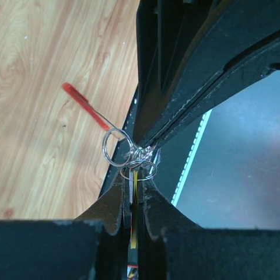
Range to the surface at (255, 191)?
I'd say 47.8 cm.
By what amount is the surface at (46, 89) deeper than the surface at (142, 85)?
Roughly 19.3 cm.
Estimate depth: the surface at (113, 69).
36.0 cm from the camera.
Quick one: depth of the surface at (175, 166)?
Around 41.3 cm.
